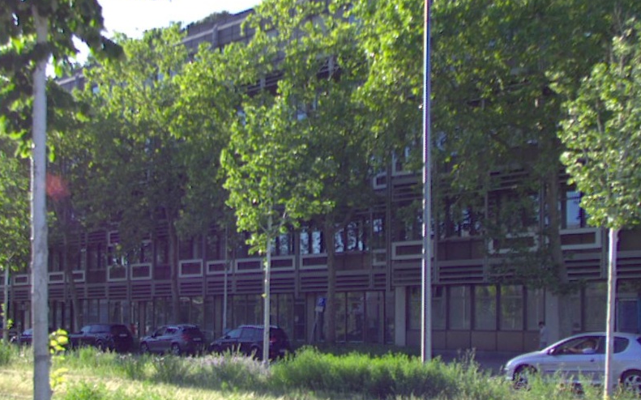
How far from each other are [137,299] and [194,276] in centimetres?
514

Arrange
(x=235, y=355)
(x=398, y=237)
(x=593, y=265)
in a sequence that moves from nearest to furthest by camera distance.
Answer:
(x=235, y=355) → (x=593, y=265) → (x=398, y=237)

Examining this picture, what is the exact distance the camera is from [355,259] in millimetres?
45794

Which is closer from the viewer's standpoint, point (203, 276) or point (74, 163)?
point (74, 163)

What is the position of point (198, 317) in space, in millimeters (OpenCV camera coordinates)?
(-9839, 9098, 63617)

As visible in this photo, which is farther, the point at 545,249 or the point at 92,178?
the point at 92,178

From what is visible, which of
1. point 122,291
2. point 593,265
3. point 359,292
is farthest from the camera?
point 122,291

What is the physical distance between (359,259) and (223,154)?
92.4 ft

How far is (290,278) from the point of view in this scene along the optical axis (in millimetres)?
46798

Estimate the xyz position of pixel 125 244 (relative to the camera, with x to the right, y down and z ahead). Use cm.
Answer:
(-1213, 261, 4919)

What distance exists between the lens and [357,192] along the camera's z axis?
105ft

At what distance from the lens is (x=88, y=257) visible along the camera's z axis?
2369 inches

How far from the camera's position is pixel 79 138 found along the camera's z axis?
4756cm

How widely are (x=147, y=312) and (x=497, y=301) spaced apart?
27524 millimetres

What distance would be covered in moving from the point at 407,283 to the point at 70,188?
2208 centimetres

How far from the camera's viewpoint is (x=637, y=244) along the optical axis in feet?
114

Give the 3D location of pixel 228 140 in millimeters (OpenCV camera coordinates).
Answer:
(-2066, -1272, 18029)

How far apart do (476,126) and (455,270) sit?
10.6 m

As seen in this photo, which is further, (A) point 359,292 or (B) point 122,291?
(B) point 122,291

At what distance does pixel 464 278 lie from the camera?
37.7 metres

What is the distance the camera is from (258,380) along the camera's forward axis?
15.0 m

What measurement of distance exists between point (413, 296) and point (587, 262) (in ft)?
29.0

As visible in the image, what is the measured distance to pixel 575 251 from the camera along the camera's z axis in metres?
35.3
